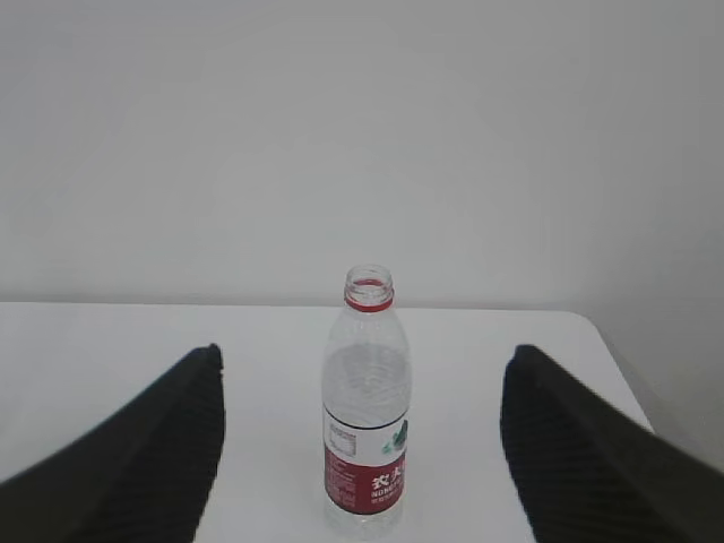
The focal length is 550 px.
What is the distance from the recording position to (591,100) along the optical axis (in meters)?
0.57

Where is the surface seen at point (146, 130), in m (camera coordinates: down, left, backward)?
(-0.127, 0.231, -0.591)

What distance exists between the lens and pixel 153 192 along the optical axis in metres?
0.63

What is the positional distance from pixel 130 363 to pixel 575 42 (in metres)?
0.55

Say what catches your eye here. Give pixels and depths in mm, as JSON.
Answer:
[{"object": "uncapped bottle", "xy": [367, 412], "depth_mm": 363}]

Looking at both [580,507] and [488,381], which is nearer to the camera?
[580,507]

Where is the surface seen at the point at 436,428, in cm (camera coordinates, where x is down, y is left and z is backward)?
(16.7, -6.7, -52.3)

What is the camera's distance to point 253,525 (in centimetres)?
43.6

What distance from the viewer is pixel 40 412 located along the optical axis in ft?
1.73

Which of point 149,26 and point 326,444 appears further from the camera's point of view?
point 149,26

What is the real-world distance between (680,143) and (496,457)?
379 mm

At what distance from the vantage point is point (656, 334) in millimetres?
726

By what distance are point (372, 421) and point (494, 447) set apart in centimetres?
19.3

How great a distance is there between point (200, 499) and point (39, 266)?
2.252 feet

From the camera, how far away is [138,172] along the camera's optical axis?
61.6 cm

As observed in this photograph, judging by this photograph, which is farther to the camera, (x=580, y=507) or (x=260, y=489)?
(x=260, y=489)

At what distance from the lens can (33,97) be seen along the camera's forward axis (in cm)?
57.3

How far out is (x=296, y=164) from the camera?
0.61 m
